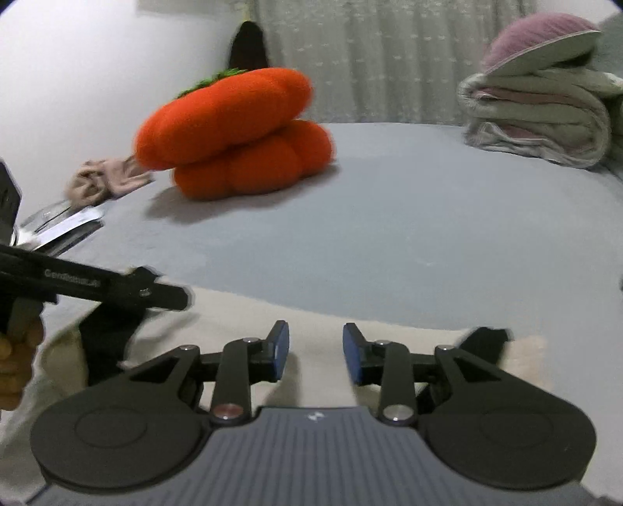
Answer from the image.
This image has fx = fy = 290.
So how far is the point at 535,177 from the point at 246,253? Answer in meters.

About 0.58 meters.

Distance of the point at 111,166 from the lens? Answer in meters.

About 0.71 meters.

Relative to the camera, is the point at 513,383 farther off than the point at 521,252?

No.

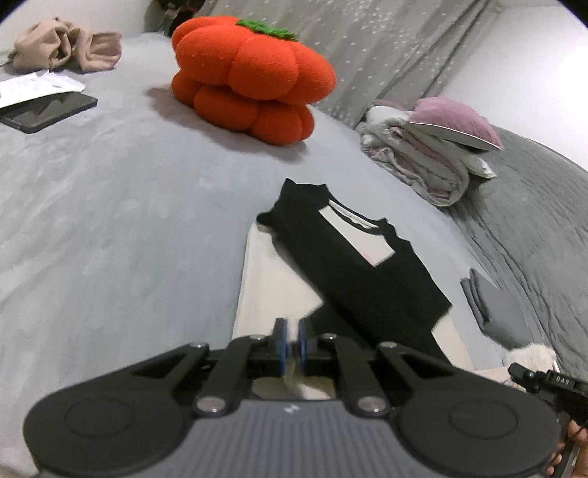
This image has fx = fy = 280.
So how far is the point at 156,85 from the point at 369,105? Answer in meters.

About 2.14 meters.

Distance of the point at 228,310 from the lens? Answer in meters.

About 0.22 meters.

Relative to the camera, is the point at 275,60 farther off than the point at 156,85?

No.

